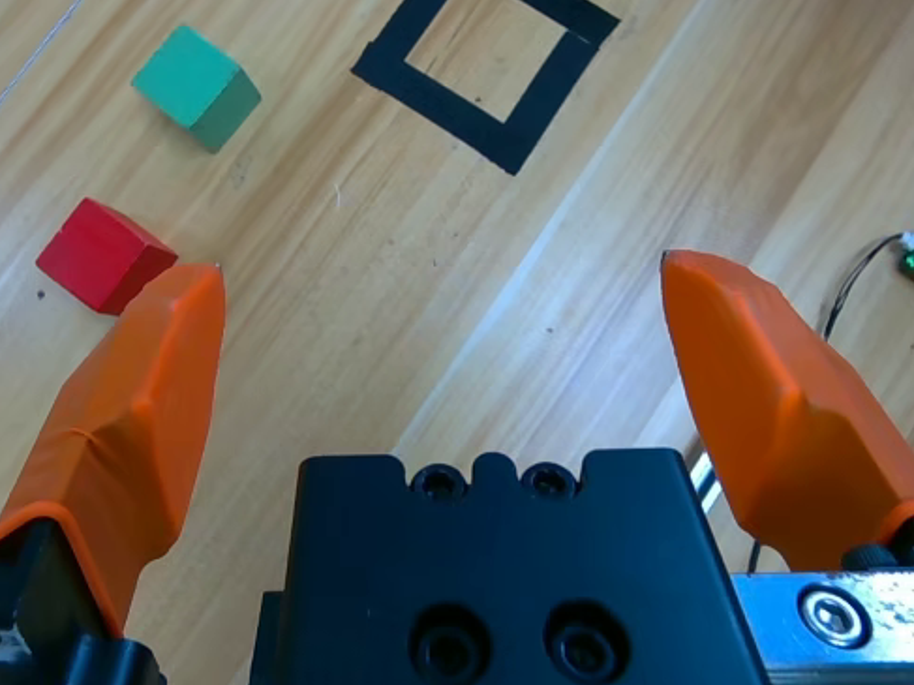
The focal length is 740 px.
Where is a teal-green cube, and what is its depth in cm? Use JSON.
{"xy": [194, 81], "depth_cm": 35.4}
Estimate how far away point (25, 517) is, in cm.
8.0
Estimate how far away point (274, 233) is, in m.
0.379
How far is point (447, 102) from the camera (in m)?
0.384
